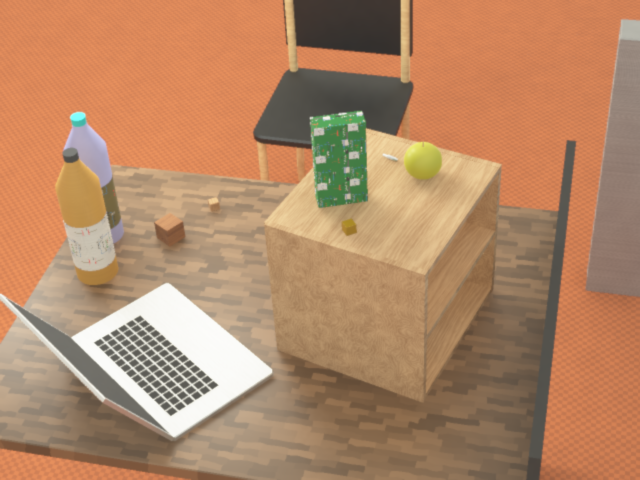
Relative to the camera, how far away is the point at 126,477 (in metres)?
3.090

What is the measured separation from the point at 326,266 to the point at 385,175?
0.227 meters

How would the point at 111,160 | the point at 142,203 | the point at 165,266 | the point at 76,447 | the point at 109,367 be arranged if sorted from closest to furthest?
1. the point at 76,447
2. the point at 109,367
3. the point at 165,266
4. the point at 142,203
5. the point at 111,160

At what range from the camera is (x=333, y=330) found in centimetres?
208.7

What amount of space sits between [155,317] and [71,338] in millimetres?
170

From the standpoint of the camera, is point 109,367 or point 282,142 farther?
point 282,142

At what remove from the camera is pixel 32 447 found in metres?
2.060

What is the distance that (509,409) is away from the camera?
2.062 metres

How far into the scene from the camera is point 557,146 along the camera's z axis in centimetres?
416.8

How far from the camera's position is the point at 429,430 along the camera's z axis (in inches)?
80.07

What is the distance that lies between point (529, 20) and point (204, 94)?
1.452 meters

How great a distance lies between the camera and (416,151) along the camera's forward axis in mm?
2049

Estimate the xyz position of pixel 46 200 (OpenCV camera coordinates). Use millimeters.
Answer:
(-982, -142, 4068)

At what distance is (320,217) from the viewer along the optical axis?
2.014 m

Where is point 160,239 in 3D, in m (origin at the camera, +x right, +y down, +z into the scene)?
(-0.349, -0.001, 2.479)

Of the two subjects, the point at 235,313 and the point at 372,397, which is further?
the point at 235,313

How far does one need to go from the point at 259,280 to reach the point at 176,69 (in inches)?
99.47
